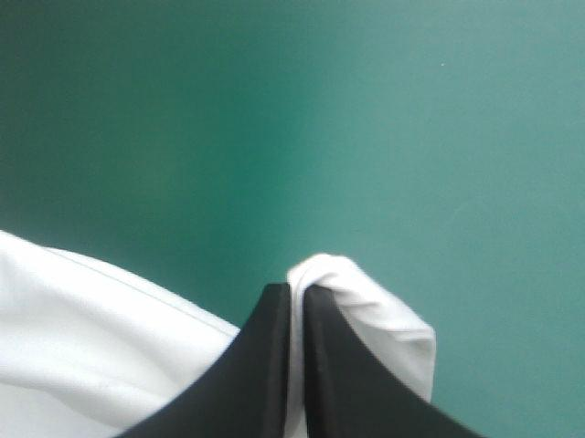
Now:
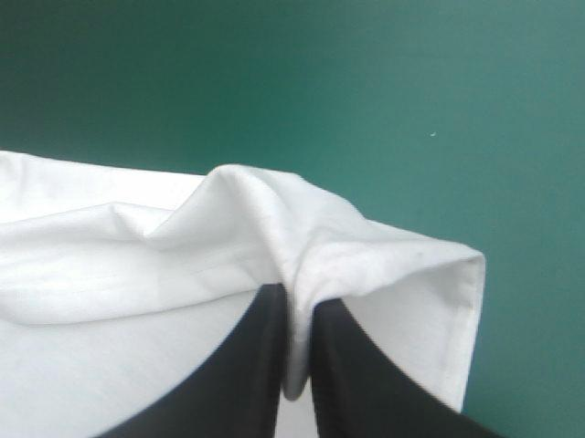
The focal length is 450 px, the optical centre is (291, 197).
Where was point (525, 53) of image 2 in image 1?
[489, 24]
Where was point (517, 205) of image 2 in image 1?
[486, 92]
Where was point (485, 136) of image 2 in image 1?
[470, 62]
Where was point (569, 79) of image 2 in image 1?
[511, 36]
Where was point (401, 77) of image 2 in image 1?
[425, 36]
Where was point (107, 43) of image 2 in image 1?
[252, 21]
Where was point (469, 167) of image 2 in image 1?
[462, 77]
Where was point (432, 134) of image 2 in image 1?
[443, 62]
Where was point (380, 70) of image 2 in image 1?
[414, 33]
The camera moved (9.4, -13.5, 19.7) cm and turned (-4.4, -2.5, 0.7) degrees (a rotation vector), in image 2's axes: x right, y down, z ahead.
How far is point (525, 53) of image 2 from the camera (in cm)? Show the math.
Match in image 1: (489, 24)
Lens distortion: small
Corrected for the turn = (489, 24) rotated by (4.4, 2.5, -0.7) degrees = (518, -24)
Disparity in y = -24 - 53 = -77 px
Pixels from centre = -24 - 197 = -221 px
Depth = (focal length × move down - pixels from centre × move ahead) / disparity = (450 × (-13.5) - (-221) × 19.7) / (-77) = (-6075 - (-4353.7)) / (-77) = -1721.3 / (-77) = 22.4 cm
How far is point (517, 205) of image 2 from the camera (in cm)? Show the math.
Match in image 1: (486, 92)
Lens distortion: small
Corrected for the turn = (486, 92) rotated by (4.4, 2.5, -0.7) degrees = (513, 50)
Disparity in y = 50 - 205 = -155 px
Pixels from centre = 50 - 197 = -147 px
Depth = (focal length × move down - pixels from centre × move ahead) / disparity = (450 × (-13.5) - (-147) × 19.7) / (-155) = (-6075 - (-2895.9)) / (-155) = -3179.1 / (-155) = 20.5 cm
